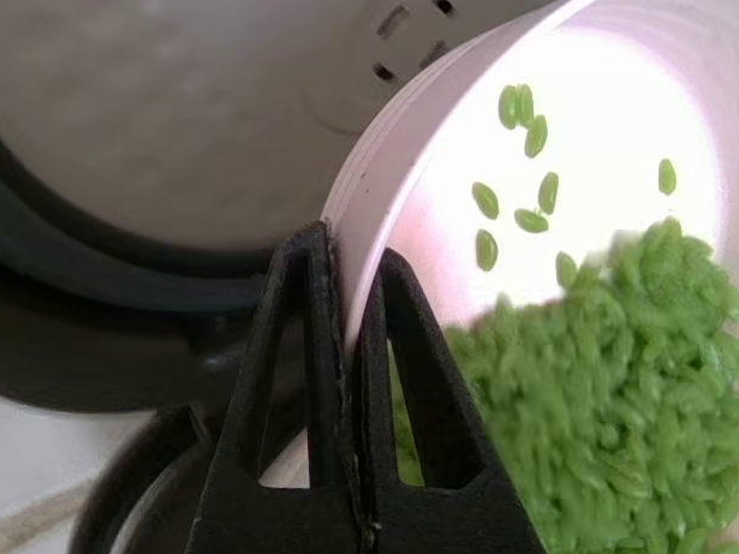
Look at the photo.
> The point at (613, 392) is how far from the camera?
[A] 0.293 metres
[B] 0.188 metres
B
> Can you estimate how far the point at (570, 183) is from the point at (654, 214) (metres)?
0.025 metres
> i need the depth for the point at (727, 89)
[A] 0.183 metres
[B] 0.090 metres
A
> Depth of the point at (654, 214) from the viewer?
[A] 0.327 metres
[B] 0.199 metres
B
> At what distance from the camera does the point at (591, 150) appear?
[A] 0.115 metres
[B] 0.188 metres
B
